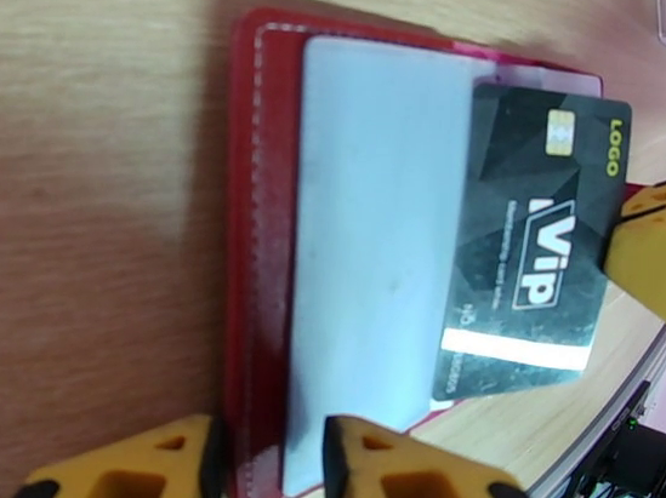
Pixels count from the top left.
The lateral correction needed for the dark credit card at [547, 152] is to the right.
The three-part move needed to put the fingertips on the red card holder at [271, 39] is 0.1 cm to the left, 6.9 cm up and 2.0 cm forward.
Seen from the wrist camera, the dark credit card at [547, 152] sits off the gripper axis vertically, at 4.0 cm up.
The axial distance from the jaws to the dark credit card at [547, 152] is 4.5 cm.
